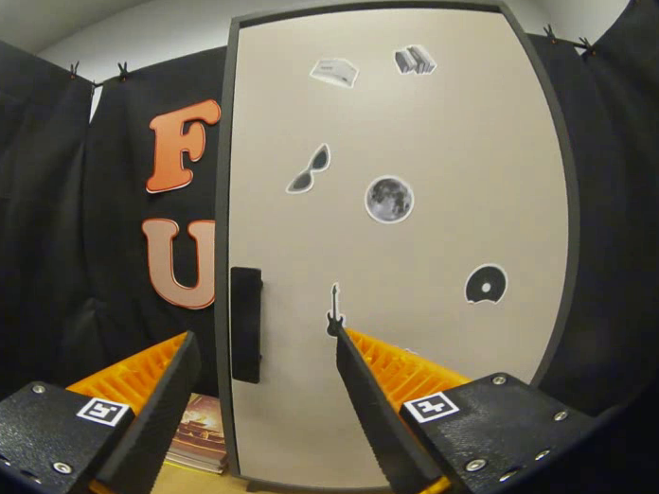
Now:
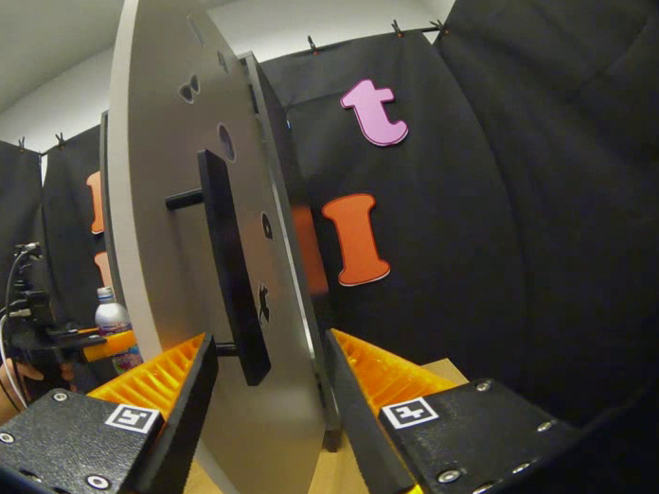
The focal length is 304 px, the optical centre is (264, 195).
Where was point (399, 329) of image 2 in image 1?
hidden
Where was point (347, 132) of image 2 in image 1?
hidden
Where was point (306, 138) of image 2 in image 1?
hidden
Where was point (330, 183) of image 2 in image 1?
hidden
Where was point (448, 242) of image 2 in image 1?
hidden
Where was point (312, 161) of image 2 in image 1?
hidden
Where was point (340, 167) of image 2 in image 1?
hidden
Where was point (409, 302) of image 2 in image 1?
hidden
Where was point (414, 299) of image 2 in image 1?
hidden
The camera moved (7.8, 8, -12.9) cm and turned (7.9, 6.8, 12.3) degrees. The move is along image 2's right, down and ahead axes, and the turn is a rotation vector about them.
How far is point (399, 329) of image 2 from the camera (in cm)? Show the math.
In image 1: hidden, so can't triangulate
Depth by eye ~ 78.1 cm
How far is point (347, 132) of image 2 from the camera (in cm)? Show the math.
In image 1: hidden, so can't triangulate
Depth by eye ~ 92.9 cm
